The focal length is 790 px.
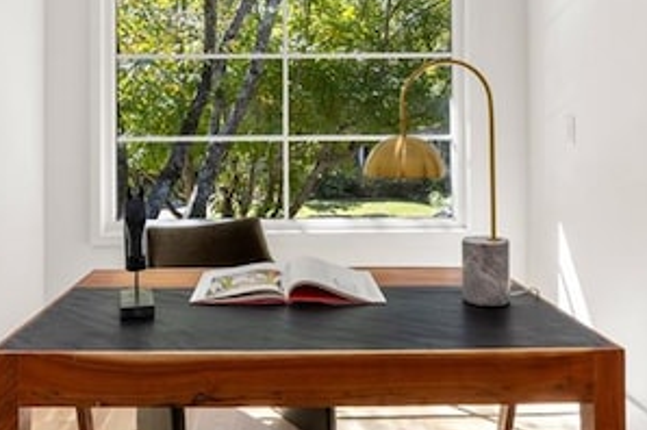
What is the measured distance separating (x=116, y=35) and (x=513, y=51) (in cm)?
205

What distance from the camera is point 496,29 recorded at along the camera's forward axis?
3941 millimetres

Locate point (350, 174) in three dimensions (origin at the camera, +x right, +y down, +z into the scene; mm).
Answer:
(138, -217, 4127)

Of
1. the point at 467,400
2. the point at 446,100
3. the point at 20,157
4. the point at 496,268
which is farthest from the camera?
the point at 446,100

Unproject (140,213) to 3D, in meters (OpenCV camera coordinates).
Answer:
(-0.42, 0.00, 1.76)

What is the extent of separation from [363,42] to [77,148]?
1.57 metres

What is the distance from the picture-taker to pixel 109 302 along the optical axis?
1874mm

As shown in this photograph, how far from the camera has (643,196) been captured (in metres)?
2.72

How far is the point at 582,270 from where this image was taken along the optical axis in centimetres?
333

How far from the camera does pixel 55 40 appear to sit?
151 inches

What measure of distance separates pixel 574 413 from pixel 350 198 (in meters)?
1.50

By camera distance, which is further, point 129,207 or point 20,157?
point 20,157

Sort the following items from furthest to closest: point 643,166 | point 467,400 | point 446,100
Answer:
point 446,100 > point 643,166 > point 467,400

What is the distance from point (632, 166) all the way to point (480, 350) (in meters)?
1.58

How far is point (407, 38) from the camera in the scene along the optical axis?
4.06 m

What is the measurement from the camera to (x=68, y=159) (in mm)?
3909

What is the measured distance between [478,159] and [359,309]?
2.35m

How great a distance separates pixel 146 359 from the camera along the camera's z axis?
1446mm

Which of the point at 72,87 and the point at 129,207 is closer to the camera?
the point at 129,207

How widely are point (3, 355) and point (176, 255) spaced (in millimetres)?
1467

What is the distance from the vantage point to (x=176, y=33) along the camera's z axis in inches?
159

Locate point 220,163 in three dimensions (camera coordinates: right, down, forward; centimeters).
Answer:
(-54, -27, 410)

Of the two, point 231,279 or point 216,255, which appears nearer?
point 231,279
